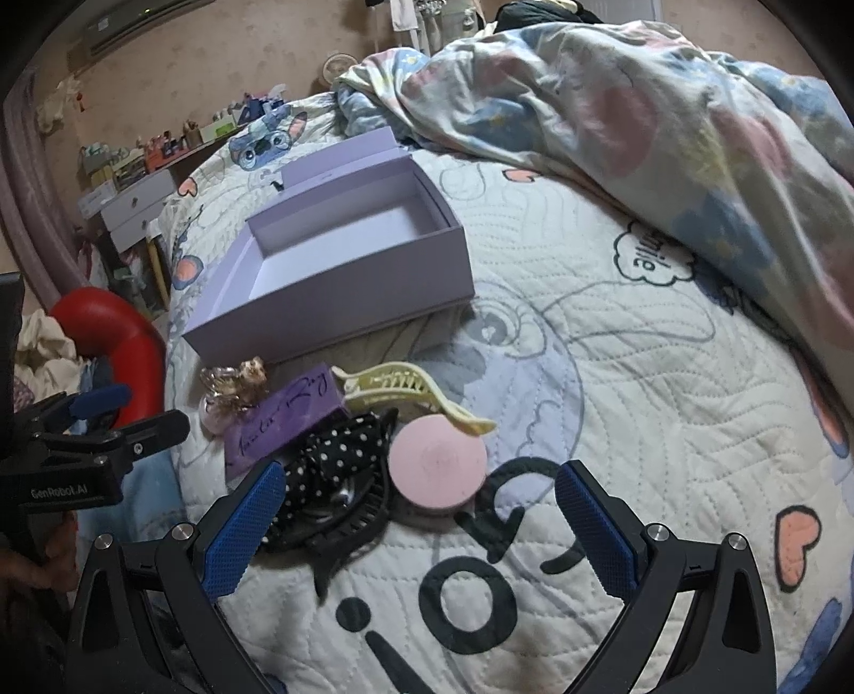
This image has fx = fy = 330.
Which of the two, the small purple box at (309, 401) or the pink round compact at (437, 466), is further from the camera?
the small purple box
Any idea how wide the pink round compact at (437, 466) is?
approx. 5.0 cm
